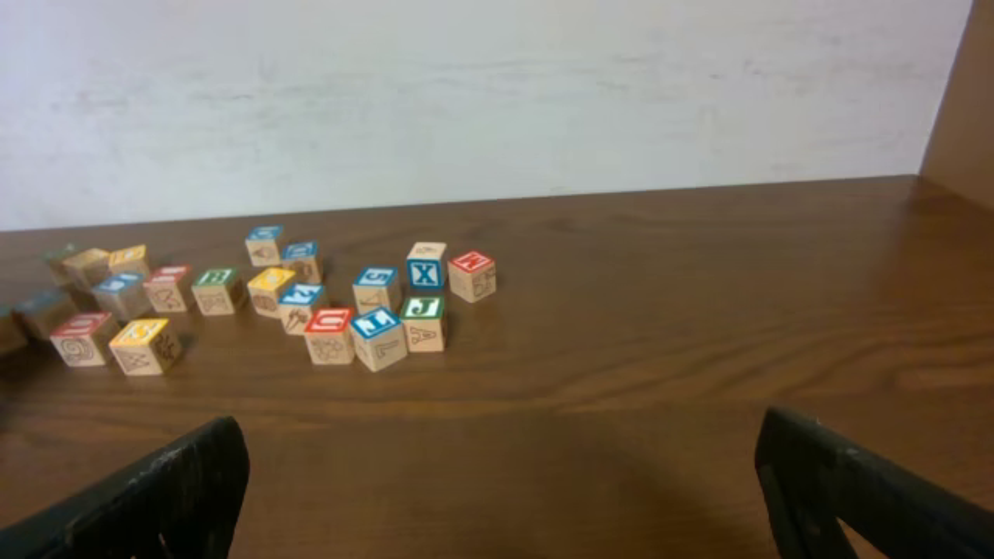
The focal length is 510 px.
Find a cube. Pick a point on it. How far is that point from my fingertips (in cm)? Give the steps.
Where the fingertips would meet: pixel (491, 462), depth ~ 9.5 cm
Cube: pixel (326, 331), depth ~ 35.9 cm
Forward = object depth - fingertip depth = 35.9 - 9.5 = 26.4 cm
Right of the fingertips ~ -11.8 cm
Down from the fingertips ~ 0.4 cm
Total distance = sqrt(forward**2 + right**2 + down**2) = sqrt(26.4**2 + (-11.8)**2 + 0.4**2) = 28.9 cm
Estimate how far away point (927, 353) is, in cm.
34.3
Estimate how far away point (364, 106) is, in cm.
55.8
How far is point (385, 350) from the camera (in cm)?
36.0
